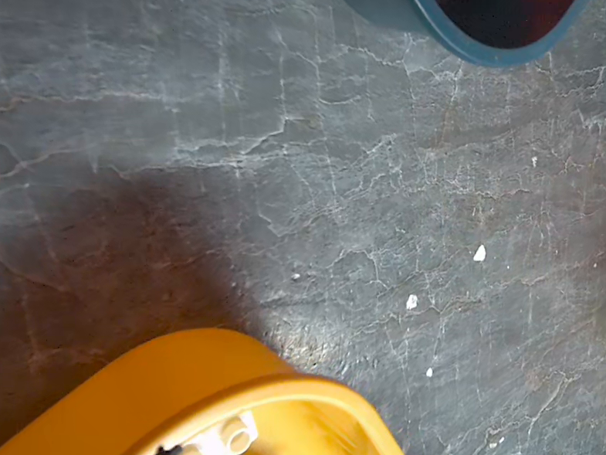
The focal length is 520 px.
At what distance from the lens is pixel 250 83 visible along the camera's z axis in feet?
0.612

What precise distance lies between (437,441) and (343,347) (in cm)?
9.6

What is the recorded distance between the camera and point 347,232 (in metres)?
0.222

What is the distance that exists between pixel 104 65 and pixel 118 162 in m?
0.027

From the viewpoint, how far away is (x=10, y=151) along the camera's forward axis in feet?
0.538

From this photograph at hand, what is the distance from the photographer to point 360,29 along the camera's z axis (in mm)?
200

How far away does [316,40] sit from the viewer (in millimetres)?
193

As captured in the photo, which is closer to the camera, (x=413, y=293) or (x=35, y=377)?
(x=35, y=377)

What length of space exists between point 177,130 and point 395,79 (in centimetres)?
8.8

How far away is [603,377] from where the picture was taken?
1.228 ft

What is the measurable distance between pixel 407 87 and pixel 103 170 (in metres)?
0.116

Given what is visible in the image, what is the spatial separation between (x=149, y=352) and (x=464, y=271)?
0.154 metres

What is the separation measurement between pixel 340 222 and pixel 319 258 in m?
0.016

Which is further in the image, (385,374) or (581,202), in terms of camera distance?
(581,202)

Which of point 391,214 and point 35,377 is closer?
point 35,377

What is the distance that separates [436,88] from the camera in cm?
22.4

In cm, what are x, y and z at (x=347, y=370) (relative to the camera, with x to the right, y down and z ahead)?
(2.2, 5.9, 24.3)

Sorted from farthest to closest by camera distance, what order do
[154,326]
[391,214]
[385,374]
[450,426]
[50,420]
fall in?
[450,426], [385,374], [391,214], [154,326], [50,420]

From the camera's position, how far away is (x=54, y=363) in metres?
0.185

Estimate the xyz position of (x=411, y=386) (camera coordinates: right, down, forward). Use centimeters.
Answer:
(5.7, 7.5, 26.6)

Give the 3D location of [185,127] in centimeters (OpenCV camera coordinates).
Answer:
(-3.5, -3.1, 18.2)

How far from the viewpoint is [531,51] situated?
0.154 metres

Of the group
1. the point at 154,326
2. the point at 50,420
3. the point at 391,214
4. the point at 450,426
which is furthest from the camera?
the point at 450,426
